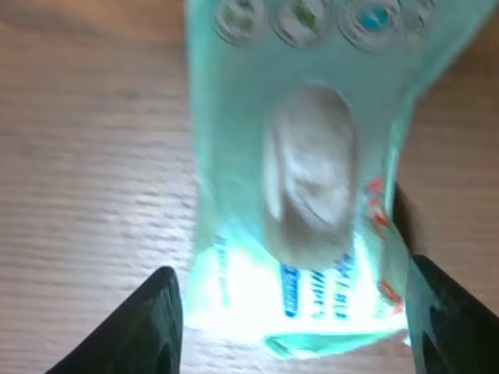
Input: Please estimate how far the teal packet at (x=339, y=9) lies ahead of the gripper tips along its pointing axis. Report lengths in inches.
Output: 1.7in from the fingertips.
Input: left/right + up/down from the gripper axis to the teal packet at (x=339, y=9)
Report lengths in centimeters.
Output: The gripper should go 1.3cm right and 5.2cm up.
